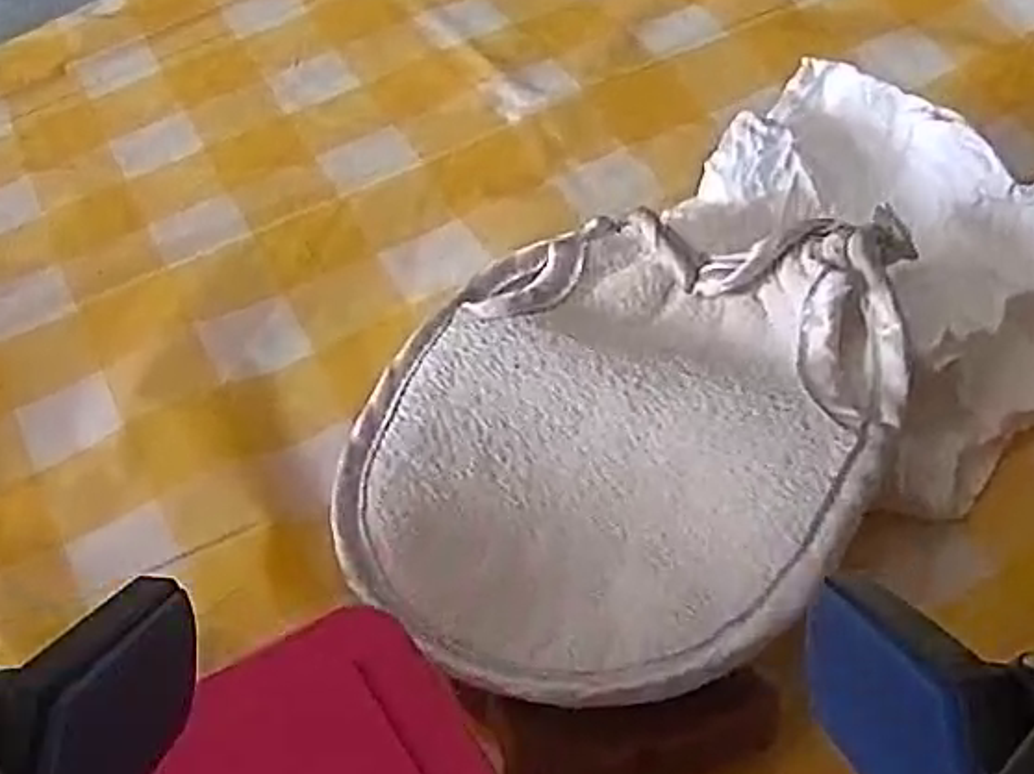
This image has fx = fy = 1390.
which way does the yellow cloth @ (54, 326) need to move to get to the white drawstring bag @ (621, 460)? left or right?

Right

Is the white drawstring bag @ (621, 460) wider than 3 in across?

Yes

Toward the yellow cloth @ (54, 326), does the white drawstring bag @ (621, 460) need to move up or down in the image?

Up

